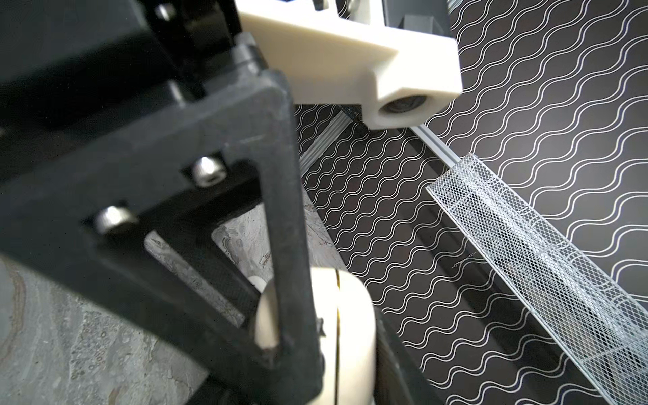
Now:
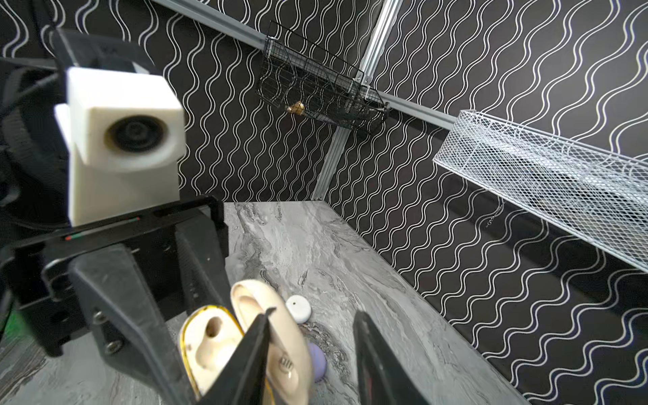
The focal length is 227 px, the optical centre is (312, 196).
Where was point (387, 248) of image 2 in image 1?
[348, 249]
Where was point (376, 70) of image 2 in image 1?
hidden
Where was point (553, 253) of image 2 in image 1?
[488, 303]
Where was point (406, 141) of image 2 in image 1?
[400, 156]
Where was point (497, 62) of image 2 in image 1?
[508, 120]
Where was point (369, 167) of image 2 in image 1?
[356, 166]
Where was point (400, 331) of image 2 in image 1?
hidden
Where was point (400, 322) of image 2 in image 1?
hidden
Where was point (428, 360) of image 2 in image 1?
hidden
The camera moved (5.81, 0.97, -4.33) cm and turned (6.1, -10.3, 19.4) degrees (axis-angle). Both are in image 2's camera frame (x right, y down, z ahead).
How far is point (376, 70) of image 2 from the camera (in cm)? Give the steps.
Match in image 1: hidden, so can't triangulate
Estimated depth ≈ 75.3 cm
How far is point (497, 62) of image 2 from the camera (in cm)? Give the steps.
Match in image 1: (508, 120)
Lens distortion: small, but non-square pixels can throw off triangulation
Estimated depth ≈ 51.8 cm
